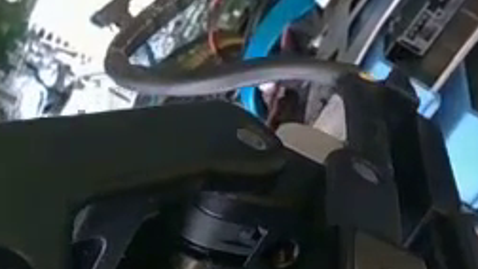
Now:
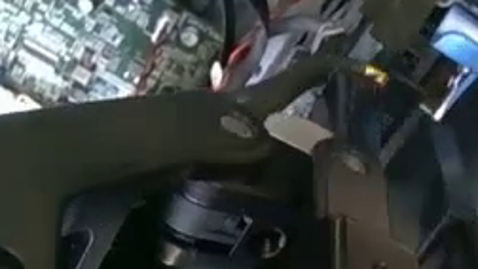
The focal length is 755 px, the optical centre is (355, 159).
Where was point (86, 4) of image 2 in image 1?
out of view
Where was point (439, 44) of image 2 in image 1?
out of view
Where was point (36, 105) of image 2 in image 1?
out of view
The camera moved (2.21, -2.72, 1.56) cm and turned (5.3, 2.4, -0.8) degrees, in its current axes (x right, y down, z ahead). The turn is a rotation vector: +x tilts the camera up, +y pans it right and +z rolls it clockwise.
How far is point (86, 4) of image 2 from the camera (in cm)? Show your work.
Match in image 1: out of view, so can't triangulate
Estimated depth ≈ 29.5 cm
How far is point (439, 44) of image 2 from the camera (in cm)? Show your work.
Match in image 1: out of view, so can't triangulate
Estimated depth ≈ 15.7 cm
